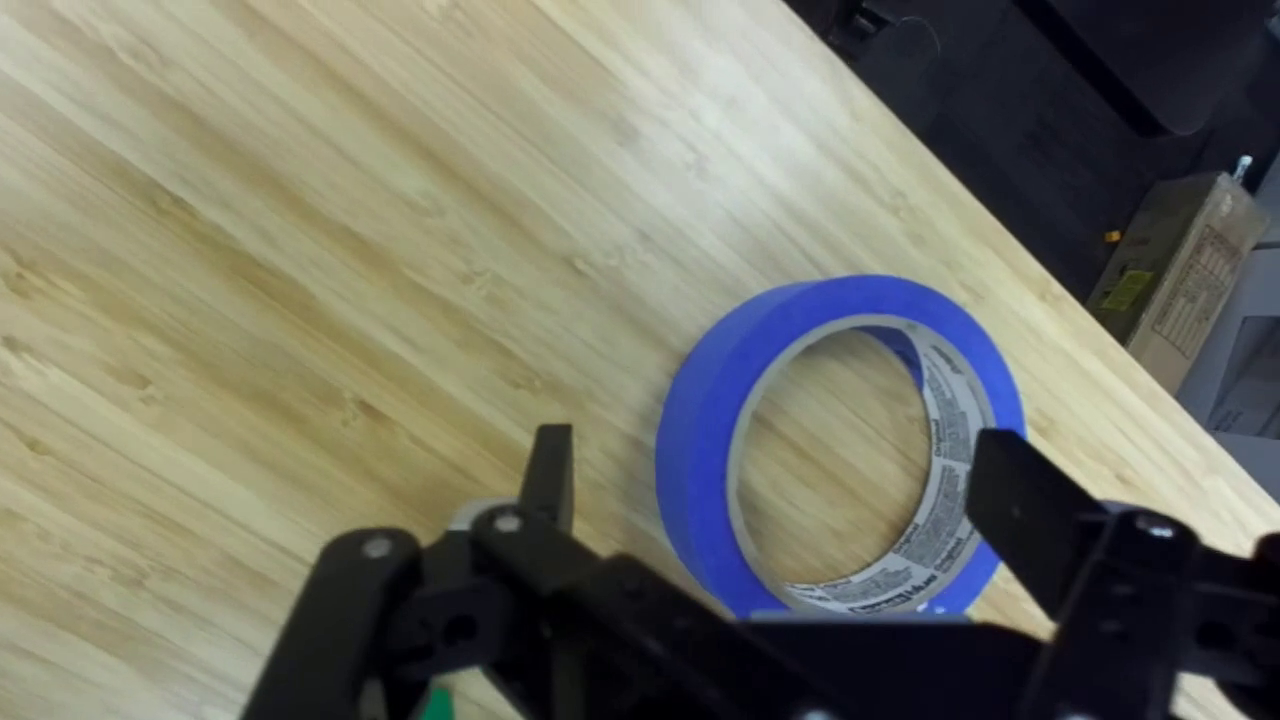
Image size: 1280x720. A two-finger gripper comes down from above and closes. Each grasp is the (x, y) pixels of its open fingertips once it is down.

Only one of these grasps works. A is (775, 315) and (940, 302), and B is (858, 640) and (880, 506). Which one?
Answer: B

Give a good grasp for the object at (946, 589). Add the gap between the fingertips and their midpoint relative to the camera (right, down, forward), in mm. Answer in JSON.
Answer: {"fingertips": [[843, 373], [879, 245]], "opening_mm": 39, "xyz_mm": [64, -16, 213]}

